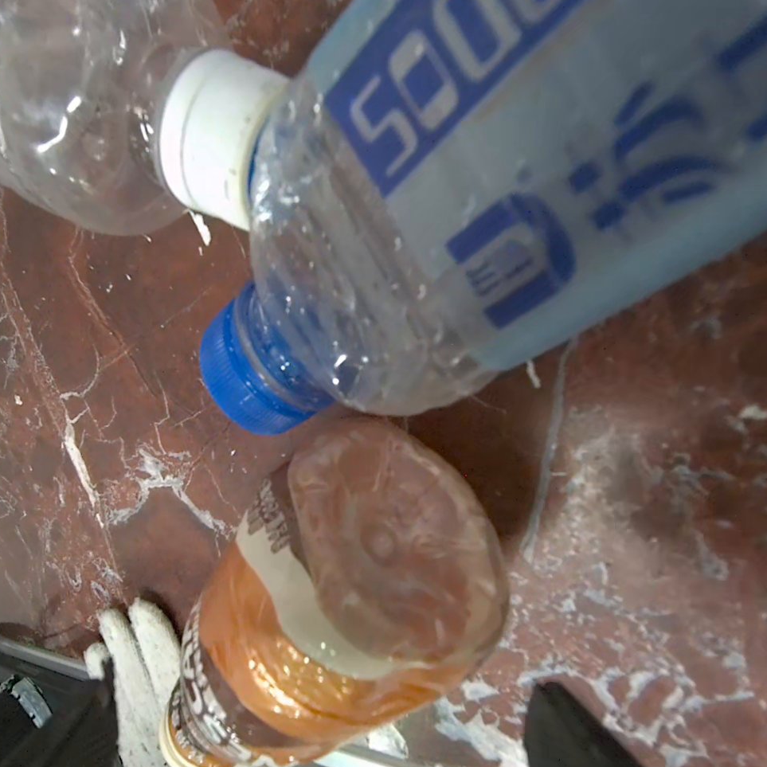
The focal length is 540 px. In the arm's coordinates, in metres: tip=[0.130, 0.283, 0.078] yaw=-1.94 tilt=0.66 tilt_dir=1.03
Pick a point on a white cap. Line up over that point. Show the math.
White cap: at (225, 91)
Spot straight below the gripper: (331, 678)
Gap right in the image: about -0.041 m
Gap up in the image: about 0.096 m
Image right, in the arm's axes = (cos(yaw), sin(yaw)) = (cos(-1.94), sin(-1.94)) = (-0.361, -0.933)
Image up, in the arm's axes = (-sin(yaw), cos(yaw)) = (0.933, -0.361)
Move = gap right * image right + gap up * image up = -0.041 * (-0.361, -0.933) + 0.096 * (0.933, -0.361) = (0.104, 0.004) m
Target = tip + move = (0.130, 0.283) + (0.104, 0.004) = (0.234, 0.287) m
Distance to move = sqrt(0.104^2 + 0.004^2) = 0.104 m
Lined up to begin with (within 0.02 m)? 0.104 >= 0.02, so no
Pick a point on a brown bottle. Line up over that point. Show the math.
Brown bottle: at (352, 608)
Spot straight below the gripper: (331, 678)
Gap right in the image: about 0.001 m
Gap up in the image: about 0.012 m
Image right, in the arm's axes = (cos(yaw), sin(yaw)) = (cos(-1.94), sin(-1.94)) = (-0.361, -0.933)
Image up, in the arm's axes = (-sin(yaw), cos(yaw)) = (0.933, -0.361)
Move = gap right * image right + gap up * image up = 0.001 * (-0.361, -0.933) + 0.012 * (0.933, -0.361) = (0.011, -0.005) m
Target = tip + move = (0.130, 0.283) + (0.011, -0.005) = (0.141, 0.278) m
Distance to move = sqrt(0.011^2 + (-0.005)^2) = 0.012 m
Lined up to begin with (within 0.02 m)? 0.012 < 0.02, so yes
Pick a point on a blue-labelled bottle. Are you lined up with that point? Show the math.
Blue-labelled bottle: at (575, 98)
Spot straight below the gripper: (331, 678)
Gap right in the image: about 0.027 m
Gap up in the image: about 0.089 m
Image right, in the arm's axes = (cos(yaw), sin(yaw)) = (cos(-1.94), sin(-1.94)) = (-0.361, -0.933)
Image up, in the arm's axes = (-sin(yaw), cos(yaw)) = (0.933, -0.361)
Move = gap right * image right + gap up * image up = 0.027 * (-0.361, -0.933) + 0.089 * (0.933, -0.361) = (0.073, -0.057) m
Target = tip + move = (0.130, 0.283) + (0.073, -0.057) = (0.203, 0.226) m
Distance to move = sqrt(0.073^2 + (-0.057)^2) = 0.093 m
Lined up (within 0.02 m)? 0.093 >= 0.02, so no
